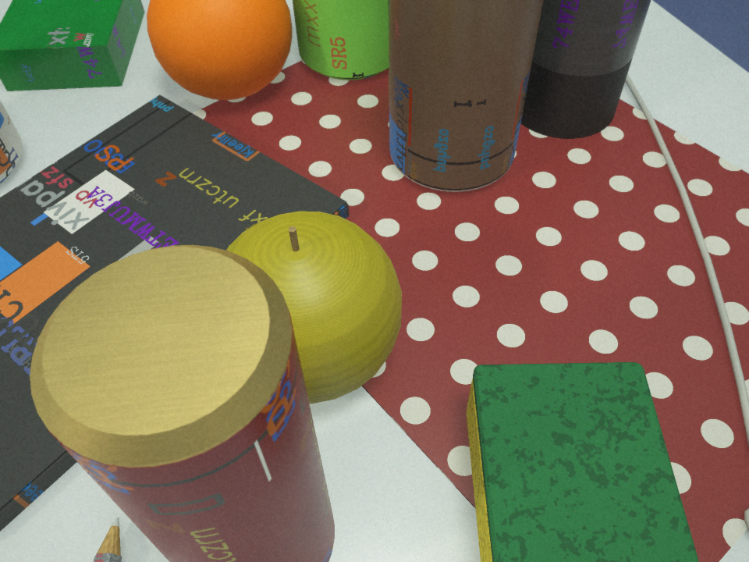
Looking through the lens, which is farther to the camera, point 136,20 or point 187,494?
point 136,20

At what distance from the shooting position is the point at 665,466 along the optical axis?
0.714 feet

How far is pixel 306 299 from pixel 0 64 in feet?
0.943

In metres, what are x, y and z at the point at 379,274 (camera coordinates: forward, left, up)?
(0.241, -0.002, 0.002)

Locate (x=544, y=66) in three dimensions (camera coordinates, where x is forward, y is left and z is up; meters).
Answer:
(0.340, -0.085, 0.108)

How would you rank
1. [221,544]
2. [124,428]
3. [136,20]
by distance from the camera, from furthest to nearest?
[136,20], [221,544], [124,428]

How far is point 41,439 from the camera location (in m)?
0.256

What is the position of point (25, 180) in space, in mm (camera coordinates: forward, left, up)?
(359, 185, 53)

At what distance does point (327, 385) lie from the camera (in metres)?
0.238

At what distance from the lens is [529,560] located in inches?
7.91

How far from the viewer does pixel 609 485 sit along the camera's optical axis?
21.4 cm

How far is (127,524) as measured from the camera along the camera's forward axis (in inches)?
9.70

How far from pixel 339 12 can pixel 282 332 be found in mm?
273

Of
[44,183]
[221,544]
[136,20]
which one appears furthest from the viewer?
[136,20]

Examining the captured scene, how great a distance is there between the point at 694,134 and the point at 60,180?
0.336 meters

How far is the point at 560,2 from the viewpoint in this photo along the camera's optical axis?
1.023 ft

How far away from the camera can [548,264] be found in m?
0.314

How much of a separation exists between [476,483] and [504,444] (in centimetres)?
2.5

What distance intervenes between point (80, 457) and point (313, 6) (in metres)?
0.301

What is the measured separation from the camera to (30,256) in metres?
0.312

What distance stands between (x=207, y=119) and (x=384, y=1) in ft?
0.387

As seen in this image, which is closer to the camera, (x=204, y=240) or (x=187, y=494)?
(x=187, y=494)

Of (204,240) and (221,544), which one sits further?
(204,240)
